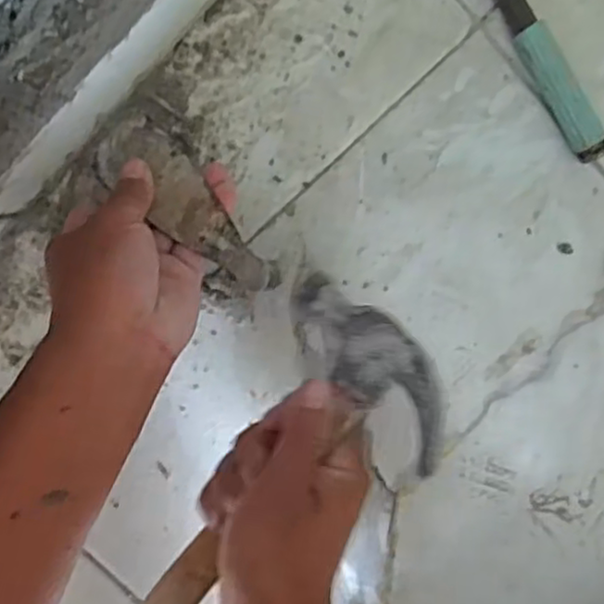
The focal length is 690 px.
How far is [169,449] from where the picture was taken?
0.45 meters

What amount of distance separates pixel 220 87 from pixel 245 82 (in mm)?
15

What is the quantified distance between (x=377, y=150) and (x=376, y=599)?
0.29 metres

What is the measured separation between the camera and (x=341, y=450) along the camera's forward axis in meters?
0.35

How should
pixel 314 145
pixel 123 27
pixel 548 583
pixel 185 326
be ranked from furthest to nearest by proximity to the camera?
1. pixel 548 583
2. pixel 314 145
3. pixel 185 326
4. pixel 123 27

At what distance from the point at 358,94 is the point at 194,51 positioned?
9.9 cm

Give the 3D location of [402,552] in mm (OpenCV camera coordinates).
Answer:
(66, 165, 462)

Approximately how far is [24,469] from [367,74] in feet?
0.91

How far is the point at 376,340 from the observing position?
33.5cm

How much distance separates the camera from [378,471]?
1.468ft

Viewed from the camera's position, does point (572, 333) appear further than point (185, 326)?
Yes

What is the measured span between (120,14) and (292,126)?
0.423 feet

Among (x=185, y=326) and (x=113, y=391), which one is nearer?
(x=113, y=391)

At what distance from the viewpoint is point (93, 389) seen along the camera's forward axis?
0.32 m

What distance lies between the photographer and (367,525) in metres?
0.46

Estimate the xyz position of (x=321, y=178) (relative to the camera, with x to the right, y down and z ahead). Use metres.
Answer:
(0.012, -0.075, 0.418)

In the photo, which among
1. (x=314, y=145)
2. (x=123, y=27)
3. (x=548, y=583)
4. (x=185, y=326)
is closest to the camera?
(x=123, y=27)

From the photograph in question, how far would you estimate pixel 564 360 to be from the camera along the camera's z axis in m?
0.44

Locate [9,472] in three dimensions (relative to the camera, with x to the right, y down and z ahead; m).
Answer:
(-0.122, 0.071, 0.300)

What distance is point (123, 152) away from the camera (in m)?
0.40

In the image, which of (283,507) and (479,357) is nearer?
(283,507)

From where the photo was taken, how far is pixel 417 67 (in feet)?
1.33

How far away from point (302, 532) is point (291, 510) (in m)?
0.01
